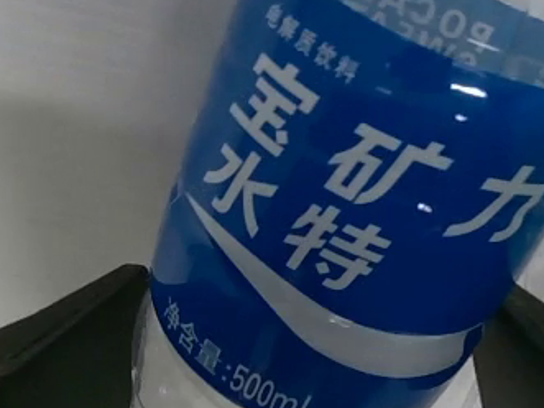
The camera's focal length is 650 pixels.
<question>How distant is the blue-label bottle at [391, 170] from the gripper fingertips? I need it in cm. Number only.</question>
<answer>7.1</answer>
